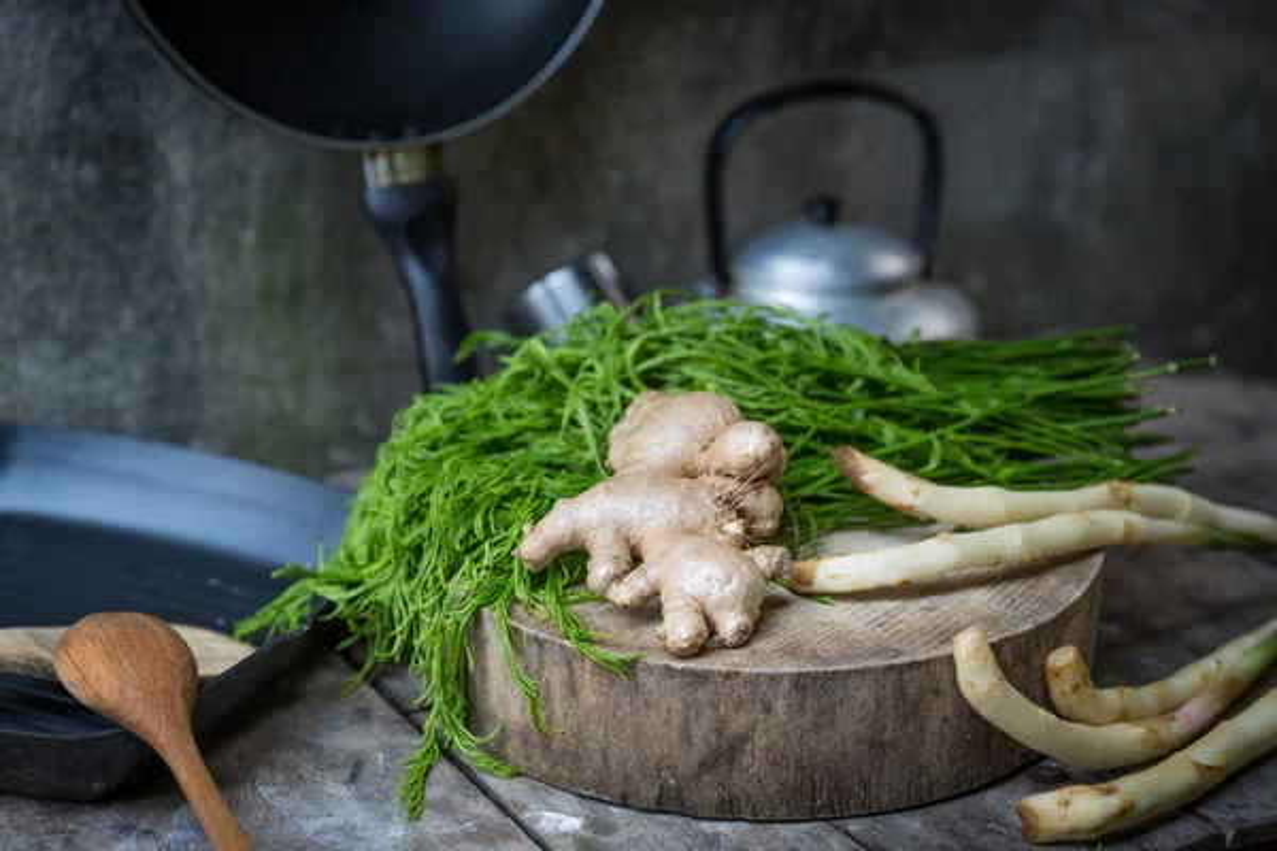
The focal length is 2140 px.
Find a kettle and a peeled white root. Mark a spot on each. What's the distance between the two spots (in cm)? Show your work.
Kettle: pixel (835, 243), depth: about 120.5 cm
Peeled white root: pixel (986, 549), depth: about 89.7 cm
Difference across the image: about 15.9 cm
Depth difference = 120.5 - 89.7 = 30.8 cm
Straight-line distance = sqrt(difference across the image^2 + depth difference^2) = sqrt(15.9^2 + 30.8^2) = 34.7 cm
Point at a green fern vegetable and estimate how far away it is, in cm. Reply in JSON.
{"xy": [690, 345], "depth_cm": 101.1}
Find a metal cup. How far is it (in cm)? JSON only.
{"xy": [565, 294], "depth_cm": 115.4}
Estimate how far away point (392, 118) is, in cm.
112.6
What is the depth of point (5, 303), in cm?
121.7
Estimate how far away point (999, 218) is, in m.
1.497
